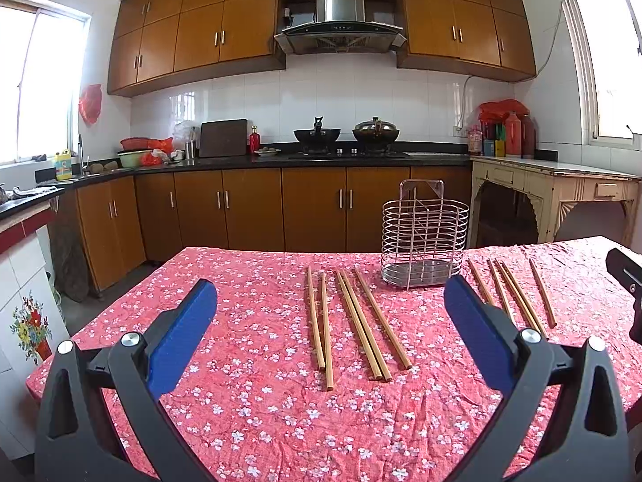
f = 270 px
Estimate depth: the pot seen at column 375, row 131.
1.669 m.
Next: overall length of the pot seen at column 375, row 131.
0.301 m.
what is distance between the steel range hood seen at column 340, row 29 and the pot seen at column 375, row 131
0.704 m.
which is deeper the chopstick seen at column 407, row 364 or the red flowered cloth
The chopstick.
